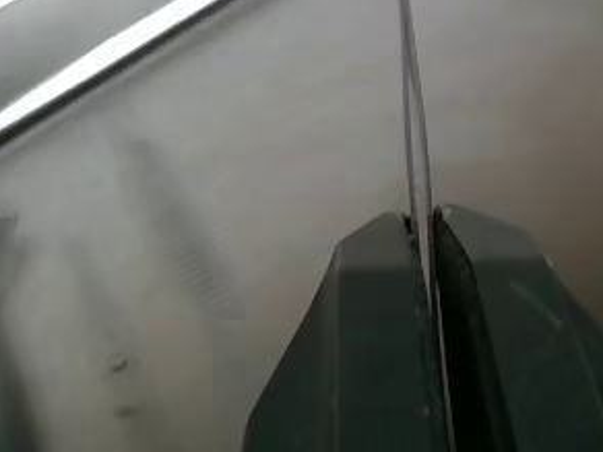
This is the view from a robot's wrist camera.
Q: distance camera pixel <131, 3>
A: 0.175 metres
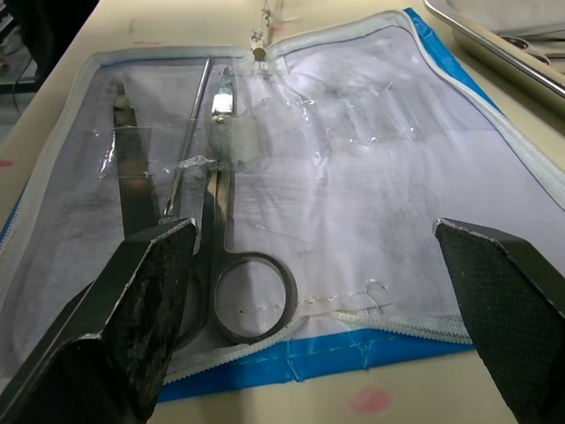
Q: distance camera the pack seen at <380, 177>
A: 0.118 metres
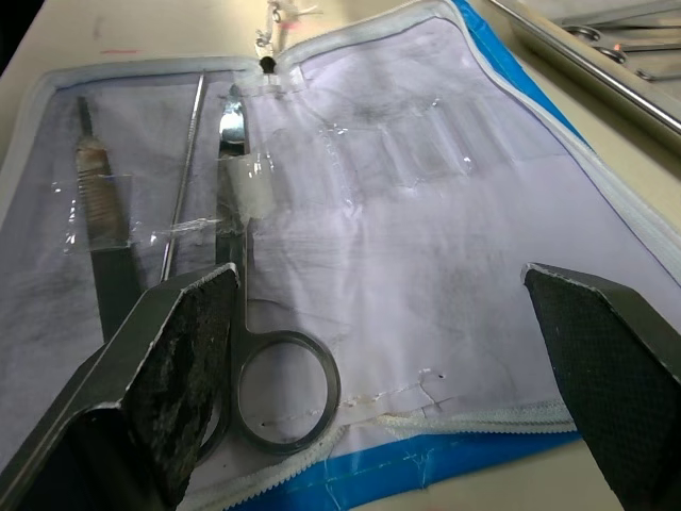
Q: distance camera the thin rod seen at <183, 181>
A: 0.124 metres
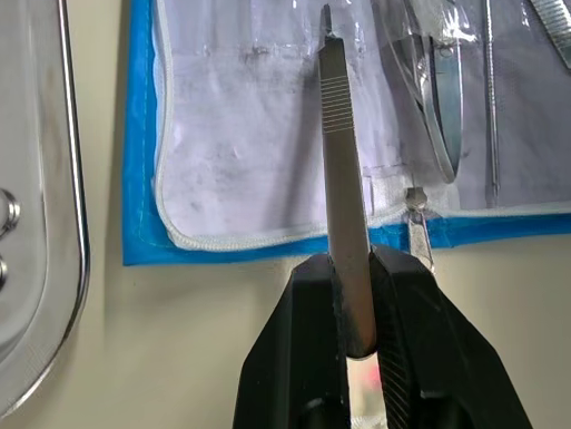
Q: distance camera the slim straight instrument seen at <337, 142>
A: 0.117 metres
